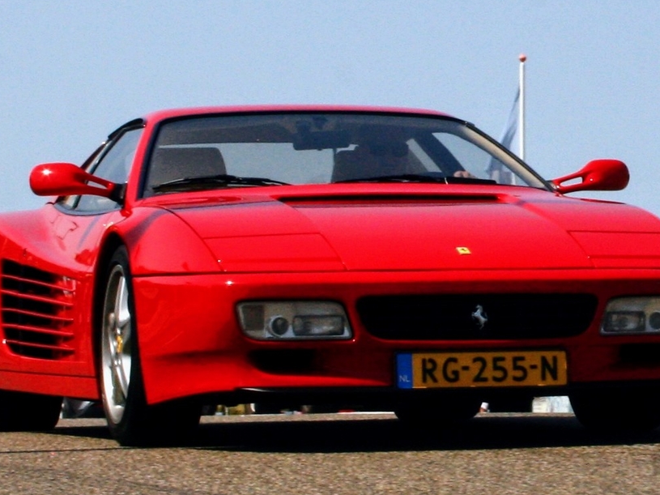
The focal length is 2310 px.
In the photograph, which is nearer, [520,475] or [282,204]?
[520,475]

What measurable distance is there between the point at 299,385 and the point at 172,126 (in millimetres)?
2120

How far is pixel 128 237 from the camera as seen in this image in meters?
9.33

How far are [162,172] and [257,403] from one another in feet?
5.35

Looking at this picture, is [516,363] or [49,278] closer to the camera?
[516,363]

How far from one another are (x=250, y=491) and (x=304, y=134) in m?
3.02

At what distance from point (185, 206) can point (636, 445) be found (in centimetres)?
207

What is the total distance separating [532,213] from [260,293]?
1299mm

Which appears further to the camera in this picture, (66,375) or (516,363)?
(66,375)

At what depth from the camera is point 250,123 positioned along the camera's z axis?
10388mm

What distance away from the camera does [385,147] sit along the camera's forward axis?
10.3 meters

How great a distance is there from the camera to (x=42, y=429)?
474 inches

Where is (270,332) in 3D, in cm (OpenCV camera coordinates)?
(-22, 32, 870)

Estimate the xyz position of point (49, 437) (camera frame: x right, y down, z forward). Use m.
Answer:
(-1.35, 0.91, 11.16)

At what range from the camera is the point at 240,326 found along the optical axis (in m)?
8.69

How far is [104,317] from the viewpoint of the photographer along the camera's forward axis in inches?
382

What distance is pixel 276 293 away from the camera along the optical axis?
8.65 metres

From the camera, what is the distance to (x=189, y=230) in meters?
9.01

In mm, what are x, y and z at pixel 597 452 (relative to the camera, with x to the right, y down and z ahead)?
(1002, 768, 8639)

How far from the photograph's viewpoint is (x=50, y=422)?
12.1 meters

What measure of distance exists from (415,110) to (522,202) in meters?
1.25
